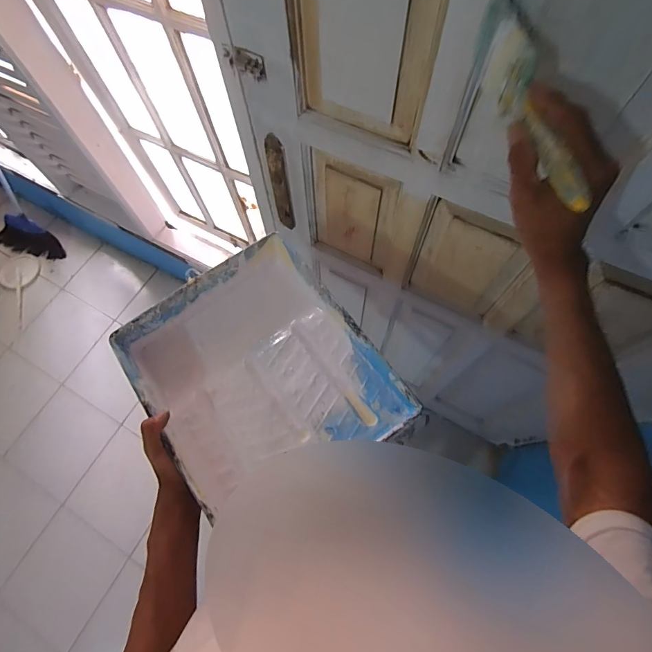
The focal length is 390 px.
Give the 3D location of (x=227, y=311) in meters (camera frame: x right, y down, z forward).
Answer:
(-0.157, -0.025, 0.619)

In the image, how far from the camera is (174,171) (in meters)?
1.329

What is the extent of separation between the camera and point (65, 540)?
1.427m

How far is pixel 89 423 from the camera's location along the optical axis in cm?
165.7

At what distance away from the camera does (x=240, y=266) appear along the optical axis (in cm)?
61.1

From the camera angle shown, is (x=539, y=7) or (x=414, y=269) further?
(x=414, y=269)

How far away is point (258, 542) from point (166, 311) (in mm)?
340

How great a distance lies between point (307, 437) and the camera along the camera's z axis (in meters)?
0.535

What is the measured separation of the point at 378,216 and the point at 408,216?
66 mm

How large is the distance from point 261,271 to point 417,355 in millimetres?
679

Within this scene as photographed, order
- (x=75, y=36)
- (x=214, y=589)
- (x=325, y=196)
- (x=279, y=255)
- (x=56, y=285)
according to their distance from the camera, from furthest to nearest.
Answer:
(x=56, y=285)
(x=75, y=36)
(x=325, y=196)
(x=279, y=255)
(x=214, y=589)

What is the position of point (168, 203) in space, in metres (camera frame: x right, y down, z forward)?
(-0.600, -0.467, 1.463)

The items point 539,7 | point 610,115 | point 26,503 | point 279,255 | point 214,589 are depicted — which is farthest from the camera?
point 26,503

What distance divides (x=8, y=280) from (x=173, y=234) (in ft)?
3.189

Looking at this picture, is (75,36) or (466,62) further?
(75,36)

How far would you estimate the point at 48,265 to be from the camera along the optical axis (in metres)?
1.897

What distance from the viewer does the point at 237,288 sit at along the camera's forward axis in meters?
0.619

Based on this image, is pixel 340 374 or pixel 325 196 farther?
pixel 325 196

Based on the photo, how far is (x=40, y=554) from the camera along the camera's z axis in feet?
4.681

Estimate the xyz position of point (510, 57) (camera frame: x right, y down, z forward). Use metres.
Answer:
(0.153, -0.224, 0.327)

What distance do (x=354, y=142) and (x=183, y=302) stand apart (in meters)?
0.351

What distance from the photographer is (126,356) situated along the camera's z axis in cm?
54.7

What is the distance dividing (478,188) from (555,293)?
220mm
